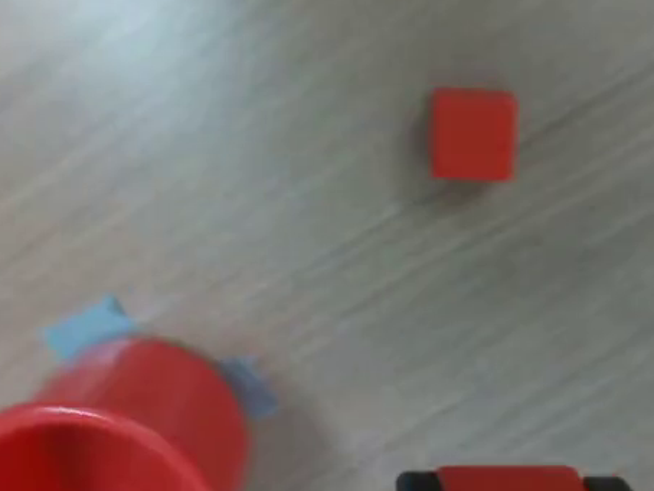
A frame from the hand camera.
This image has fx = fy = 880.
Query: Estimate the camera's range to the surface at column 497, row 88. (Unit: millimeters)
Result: 291 millimeters.
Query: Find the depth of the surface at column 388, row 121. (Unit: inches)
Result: 11.7 inches.
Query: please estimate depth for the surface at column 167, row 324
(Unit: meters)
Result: 0.327 meters.
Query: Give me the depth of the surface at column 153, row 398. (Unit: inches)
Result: 10.9 inches.
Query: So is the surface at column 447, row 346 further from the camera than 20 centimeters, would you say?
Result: Yes.
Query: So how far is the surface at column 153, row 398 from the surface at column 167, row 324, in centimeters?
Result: 5.4 centimeters.
